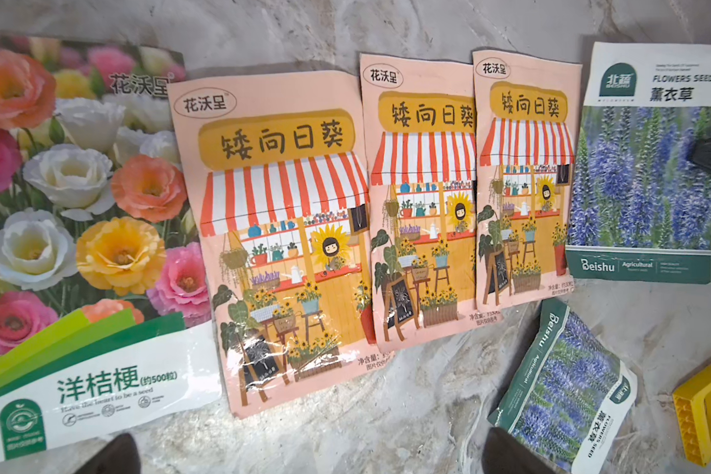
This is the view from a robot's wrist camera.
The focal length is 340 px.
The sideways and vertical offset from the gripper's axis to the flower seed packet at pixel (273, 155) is 2.2 centimeters to the left and 4.8 centimeters up.
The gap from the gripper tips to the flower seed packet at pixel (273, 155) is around 13.9 centimeters.
